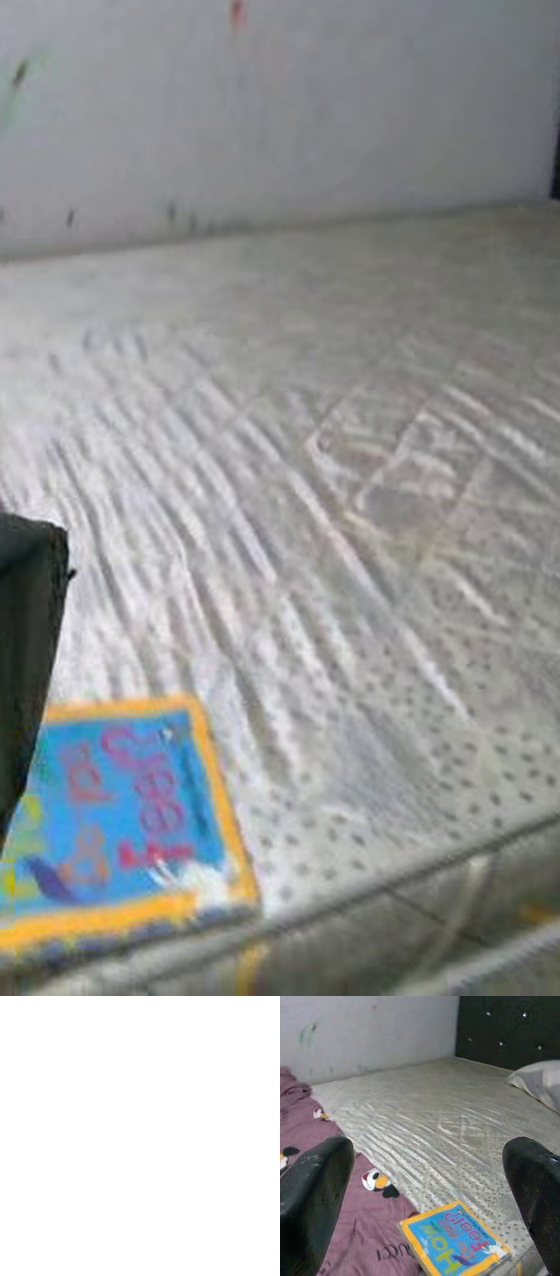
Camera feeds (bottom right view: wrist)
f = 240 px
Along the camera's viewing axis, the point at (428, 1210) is 503 mm out.
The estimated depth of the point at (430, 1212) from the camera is 484 mm.
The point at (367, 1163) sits 644 mm from the camera.
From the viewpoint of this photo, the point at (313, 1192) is 63 mm away.
